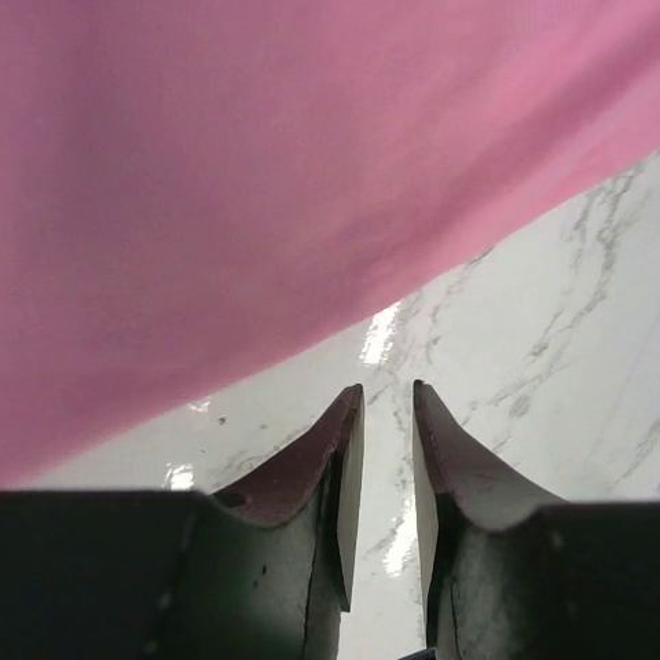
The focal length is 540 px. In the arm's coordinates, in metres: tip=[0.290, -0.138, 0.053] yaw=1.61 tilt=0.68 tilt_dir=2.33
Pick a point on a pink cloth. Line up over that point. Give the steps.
Pink cloth: at (193, 186)
Spot straight below the gripper: (327, 346)
Error right in the image ≈ -0.035 m
Error up in the image ≈ 0.056 m
Image right, in the arm's axes = (cos(yaw), sin(yaw)) = (cos(1.61), sin(1.61)) = (-0.039, 0.999)
Image up, in the arm's axes = (-sin(yaw), cos(yaw)) = (-0.999, -0.039)
Move = error right × image right + error up × image up = -0.035 × (-0.039, 0.999) + 0.056 × (-0.999, -0.039) = (-0.055, -0.037) m
Target = tip + move = (0.290, -0.138) + (-0.055, -0.037) = (0.235, -0.175) m
Distance to move = √((-0.055)² + (-0.037)²) = 0.066 m
Lined up before moving (within 0.02 m)? 0.066 ≥ 0.02, so no
